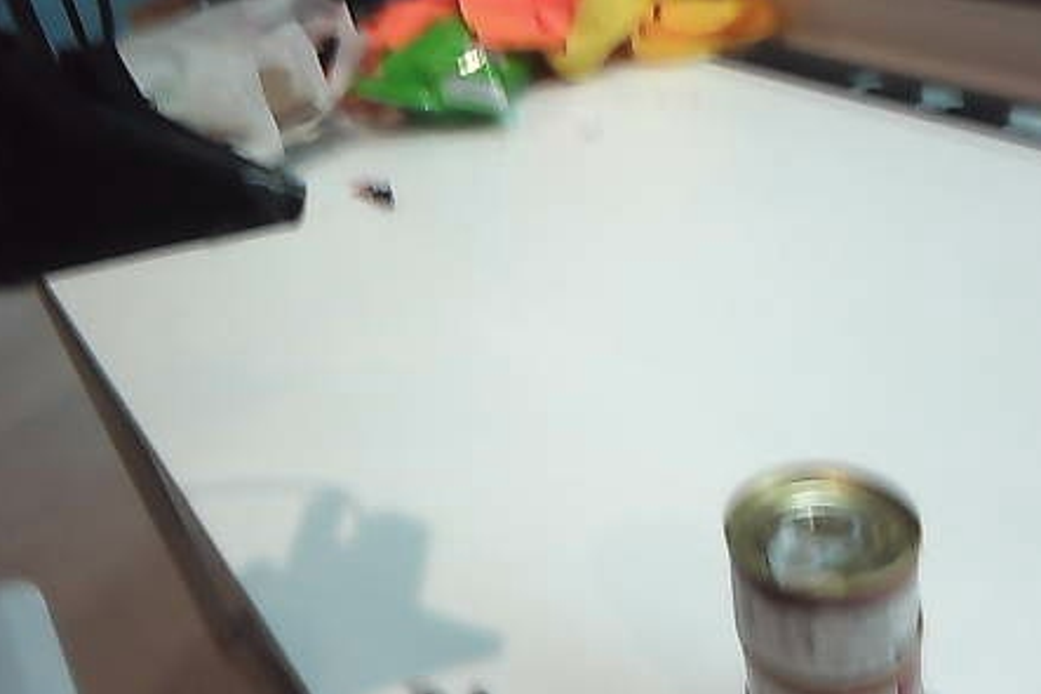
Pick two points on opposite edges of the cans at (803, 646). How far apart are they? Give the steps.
True span ≈ 5.0 cm
Edges: (740, 648), (919, 645)
Span in pixels = √((919 - 740)² + (648 - 645)²) = 179 px
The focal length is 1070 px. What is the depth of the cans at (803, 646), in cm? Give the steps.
Depth = focal length · true span / span in pixels = 1070 · 5.0 / 179 = 29.9 cm
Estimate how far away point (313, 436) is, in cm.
56.9
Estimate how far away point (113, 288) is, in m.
0.763
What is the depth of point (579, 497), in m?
0.492
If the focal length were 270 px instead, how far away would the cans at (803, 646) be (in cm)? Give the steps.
Depth = focal length · true span / span in pixels = 270 · 5.0 / 179 = 7.5 cm
